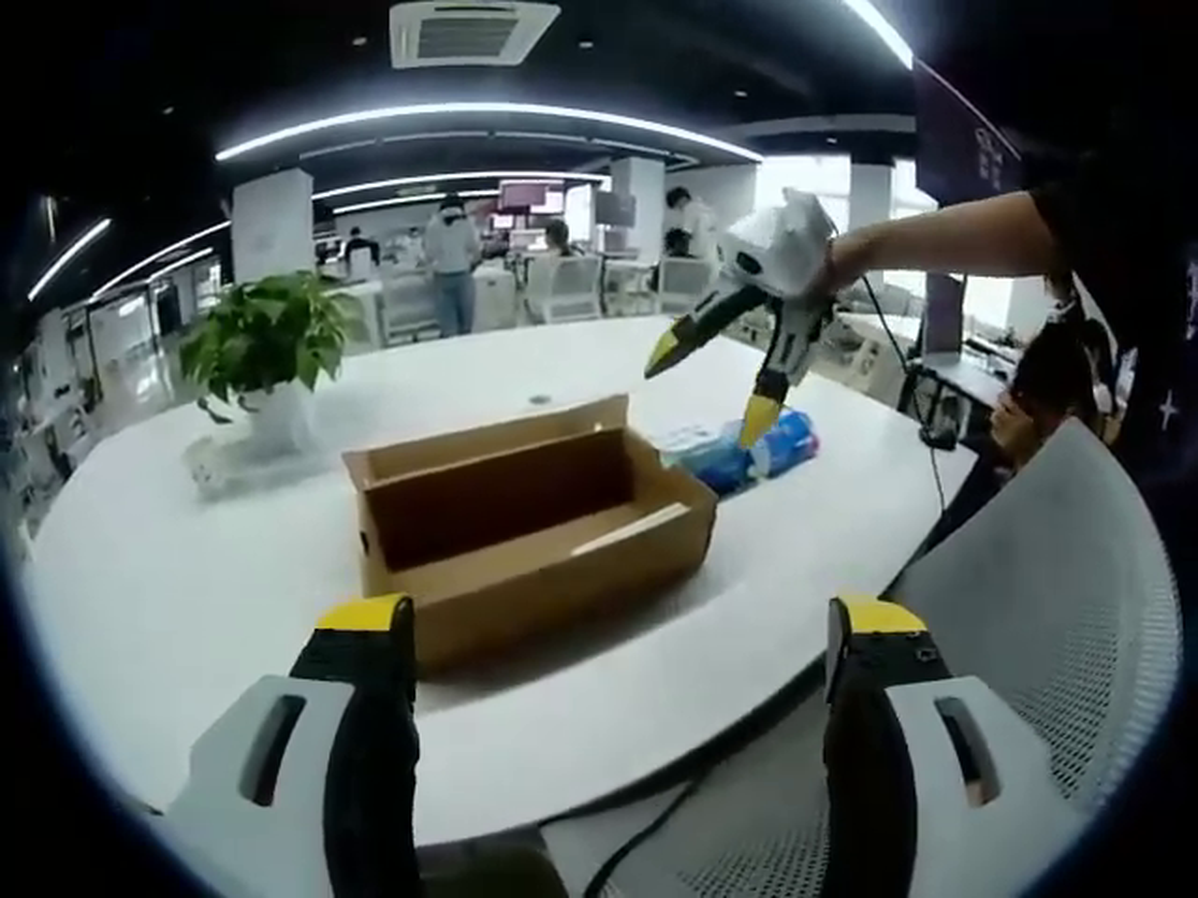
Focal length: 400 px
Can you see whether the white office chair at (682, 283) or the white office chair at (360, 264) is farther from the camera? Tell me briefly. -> The white office chair at (360, 264).
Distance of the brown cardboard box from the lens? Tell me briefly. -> The depth is 15.8in.
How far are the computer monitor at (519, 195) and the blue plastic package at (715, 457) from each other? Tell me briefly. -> Around 138.9in, point to point.
